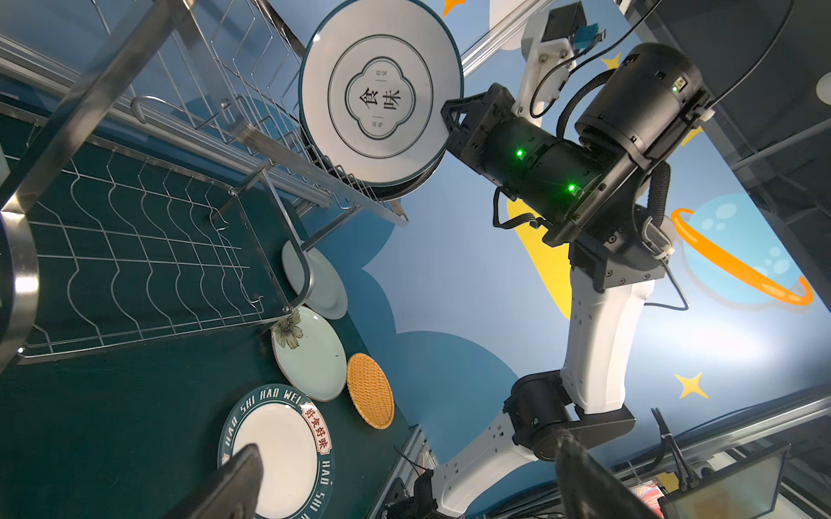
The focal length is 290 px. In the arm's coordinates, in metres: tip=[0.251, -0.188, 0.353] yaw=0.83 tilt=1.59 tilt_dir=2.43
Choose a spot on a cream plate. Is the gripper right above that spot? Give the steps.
Cream plate: at (382, 62)
Going straight down, the gripper lands: below the image
Offset right in the image: about -0.152 m
Offset up in the image: about 0.347 m
Image right, in the arm's axes = (cos(yaw), sin(yaw)) = (cos(0.83), sin(0.83)) = (0.675, 0.738)
Image up, in the arm's axes = (-sin(yaw), cos(yaw)) = (-0.738, 0.675)
Move = offset right * image right + offset up * image up = -0.152 * (0.675, 0.738) + 0.347 * (-0.738, 0.675) = (-0.359, 0.122) m
Target = tip + move = (0.251, -0.188) + (-0.359, 0.122) = (-0.108, -0.066) m
Distance to move = sqrt((-0.359)^2 + 0.122^2) = 0.379 m
Lined up (within 0.02 m)? 0.379 >= 0.02, so no
